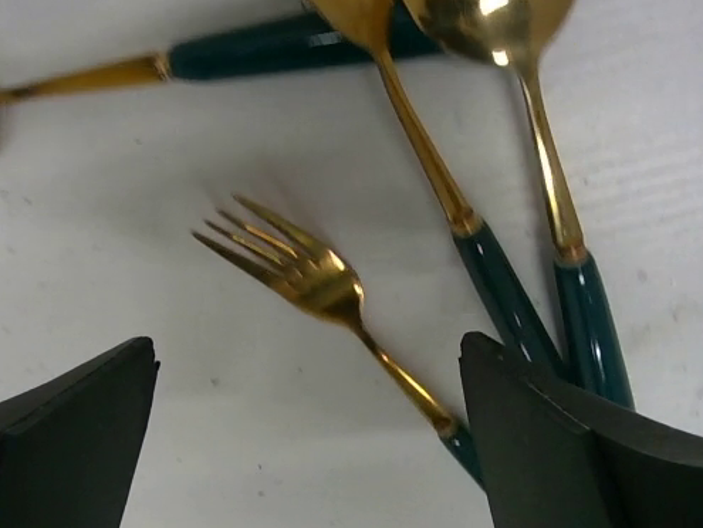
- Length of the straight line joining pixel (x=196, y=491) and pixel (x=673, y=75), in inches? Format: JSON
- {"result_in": 9.0}
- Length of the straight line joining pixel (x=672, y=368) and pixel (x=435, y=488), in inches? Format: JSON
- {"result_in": 3.9}
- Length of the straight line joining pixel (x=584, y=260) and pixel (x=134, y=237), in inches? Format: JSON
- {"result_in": 5.3}
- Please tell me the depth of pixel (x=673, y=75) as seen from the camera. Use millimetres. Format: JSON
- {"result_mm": 141}
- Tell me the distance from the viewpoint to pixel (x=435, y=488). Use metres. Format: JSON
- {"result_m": 0.225}
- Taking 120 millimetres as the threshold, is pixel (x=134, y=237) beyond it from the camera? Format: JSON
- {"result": true}
